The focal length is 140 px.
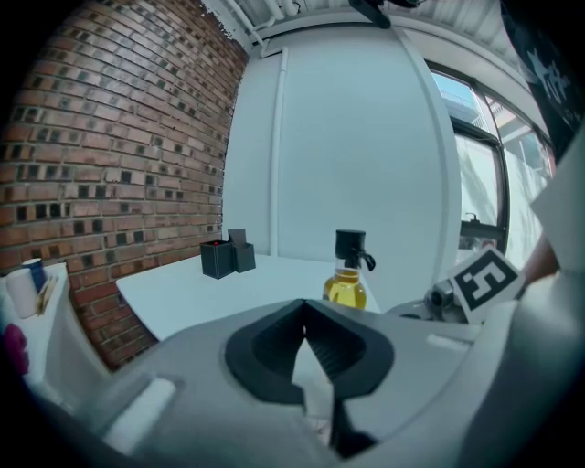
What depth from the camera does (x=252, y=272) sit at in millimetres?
480

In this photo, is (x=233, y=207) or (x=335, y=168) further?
(x=233, y=207)

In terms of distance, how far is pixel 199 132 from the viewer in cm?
54.8

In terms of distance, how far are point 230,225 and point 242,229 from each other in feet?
1.011

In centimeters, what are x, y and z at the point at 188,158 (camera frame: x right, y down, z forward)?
(-54.3, -36.6, 53.4)

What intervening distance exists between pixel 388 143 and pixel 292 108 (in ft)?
1.803

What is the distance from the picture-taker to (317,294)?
364mm

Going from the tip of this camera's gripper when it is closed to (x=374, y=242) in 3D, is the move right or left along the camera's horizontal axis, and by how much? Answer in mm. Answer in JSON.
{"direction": "right", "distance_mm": 344}

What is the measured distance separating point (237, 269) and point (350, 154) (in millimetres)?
696

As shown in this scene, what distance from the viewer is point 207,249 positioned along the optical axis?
0.400 metres

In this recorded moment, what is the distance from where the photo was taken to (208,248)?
0.396 meters

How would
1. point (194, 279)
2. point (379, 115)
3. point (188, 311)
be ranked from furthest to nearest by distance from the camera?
point (379, 115) > point (194, 279) > point (188, 311)

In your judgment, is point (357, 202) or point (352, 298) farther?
point (357, 202)

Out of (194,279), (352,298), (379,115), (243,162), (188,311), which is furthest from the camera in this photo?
(243,162)

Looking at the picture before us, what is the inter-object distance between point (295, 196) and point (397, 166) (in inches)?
19.95

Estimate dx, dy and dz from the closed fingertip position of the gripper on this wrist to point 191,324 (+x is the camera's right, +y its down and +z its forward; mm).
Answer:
(-219, 130, 93)

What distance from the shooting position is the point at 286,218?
2.269 ft

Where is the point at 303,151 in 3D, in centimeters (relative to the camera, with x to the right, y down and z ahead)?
(2.7, -40.6, 63.6)

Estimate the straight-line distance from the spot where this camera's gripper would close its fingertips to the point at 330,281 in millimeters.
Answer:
55

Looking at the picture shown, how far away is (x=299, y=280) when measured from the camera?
452mm

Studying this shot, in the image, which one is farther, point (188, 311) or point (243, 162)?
point (243, 162)

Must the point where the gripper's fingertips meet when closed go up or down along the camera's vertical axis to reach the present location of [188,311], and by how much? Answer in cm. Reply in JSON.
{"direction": "down", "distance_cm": 12.5}

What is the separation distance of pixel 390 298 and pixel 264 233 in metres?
0.740

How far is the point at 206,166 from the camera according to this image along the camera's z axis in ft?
2.112

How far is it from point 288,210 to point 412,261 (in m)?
0.660

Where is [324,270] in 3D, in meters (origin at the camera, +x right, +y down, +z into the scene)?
(0.108, 0.158, 0.549)

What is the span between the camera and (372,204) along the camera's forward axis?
0.574m
